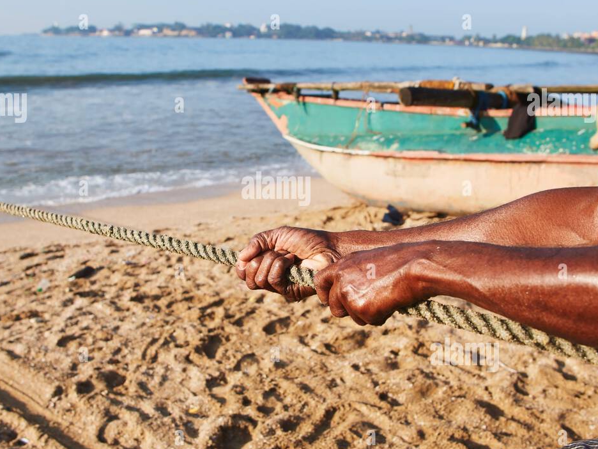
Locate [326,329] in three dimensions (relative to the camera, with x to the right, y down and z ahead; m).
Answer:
(0.19, 0.74, 4.54)

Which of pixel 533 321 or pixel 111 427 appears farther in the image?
pixel 111 427

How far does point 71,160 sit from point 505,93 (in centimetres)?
745

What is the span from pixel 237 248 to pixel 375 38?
224 ft

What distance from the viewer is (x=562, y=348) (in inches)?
53.8

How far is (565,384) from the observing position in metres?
3.82

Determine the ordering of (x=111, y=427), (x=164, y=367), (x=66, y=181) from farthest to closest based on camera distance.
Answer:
(x=66, y=181) > (x=164, y=367) > (x=111, y=427)

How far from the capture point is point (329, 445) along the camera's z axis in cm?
324

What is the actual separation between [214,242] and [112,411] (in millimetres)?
3288

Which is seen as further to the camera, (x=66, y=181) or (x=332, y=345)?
(x=66, y=181)

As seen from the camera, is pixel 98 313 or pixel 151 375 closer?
pixel 151 375

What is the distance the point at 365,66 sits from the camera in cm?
4034

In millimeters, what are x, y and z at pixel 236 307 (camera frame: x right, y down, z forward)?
(-482, 644, 4918)

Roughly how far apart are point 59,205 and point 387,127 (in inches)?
176

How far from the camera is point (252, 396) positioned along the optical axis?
3713mm

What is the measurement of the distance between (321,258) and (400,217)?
5.42 m

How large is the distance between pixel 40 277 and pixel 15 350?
4.78ft

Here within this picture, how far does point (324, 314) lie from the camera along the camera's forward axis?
477 cm

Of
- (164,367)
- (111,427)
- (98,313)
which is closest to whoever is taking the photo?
(111,427)

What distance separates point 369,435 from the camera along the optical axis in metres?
3.32

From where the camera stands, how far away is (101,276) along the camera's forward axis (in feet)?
18.5

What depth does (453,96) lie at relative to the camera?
22.5 feet

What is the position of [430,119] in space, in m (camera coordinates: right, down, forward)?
(1.49, -1.19, 7.31)
